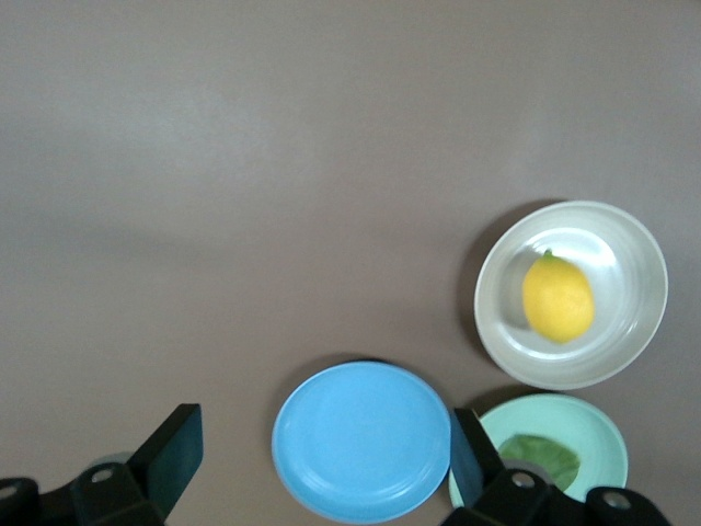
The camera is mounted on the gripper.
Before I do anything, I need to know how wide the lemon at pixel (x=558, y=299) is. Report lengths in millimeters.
About 74 mm, judging by the image.
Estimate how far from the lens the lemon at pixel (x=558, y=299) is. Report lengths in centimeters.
Its depth is about 39.7 cm.
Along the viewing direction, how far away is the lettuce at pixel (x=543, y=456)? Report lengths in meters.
Around 0.481 m.
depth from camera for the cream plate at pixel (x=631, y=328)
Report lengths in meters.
It's about 0.446 m away.
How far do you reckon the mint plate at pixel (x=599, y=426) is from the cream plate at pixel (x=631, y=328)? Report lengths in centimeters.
Estimated: 11.6 cm.
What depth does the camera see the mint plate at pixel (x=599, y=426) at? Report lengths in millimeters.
That's 467 mm.
